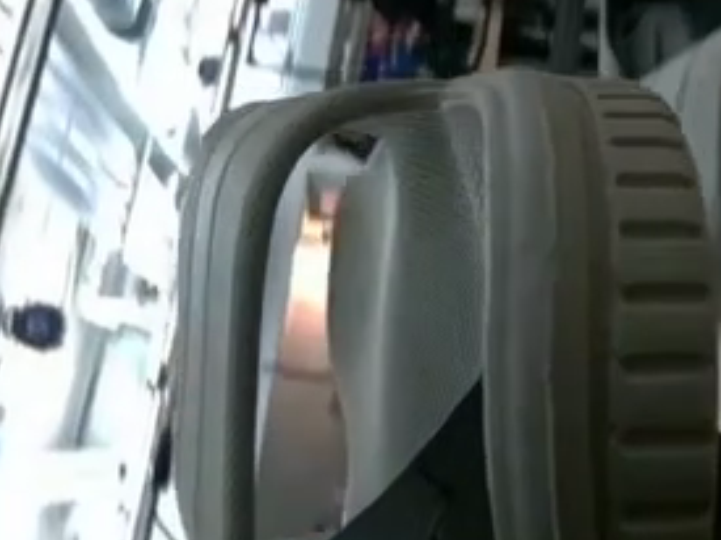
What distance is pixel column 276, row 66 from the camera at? 4.18 m
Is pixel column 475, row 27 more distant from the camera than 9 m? No
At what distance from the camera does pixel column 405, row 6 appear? 3.97 m
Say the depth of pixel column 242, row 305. 0.11 m
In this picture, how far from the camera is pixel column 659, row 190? 0.08 m
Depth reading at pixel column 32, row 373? 3.84 m
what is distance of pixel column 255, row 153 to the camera 0.11 m
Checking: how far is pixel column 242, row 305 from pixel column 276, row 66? 4.20 m
